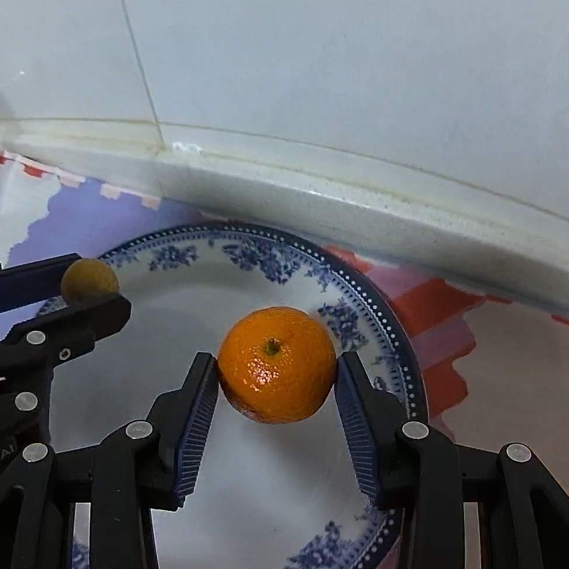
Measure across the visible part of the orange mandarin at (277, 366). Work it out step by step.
True size ≈ 3.8 cm
Edge pixels: (268, 307), (287, 423)
Apparent size = √((287 - 268)² + (423 - 307)²) = 118 px
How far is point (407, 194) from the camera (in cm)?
17.1
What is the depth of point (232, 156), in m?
0.203
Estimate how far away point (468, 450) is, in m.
0.069
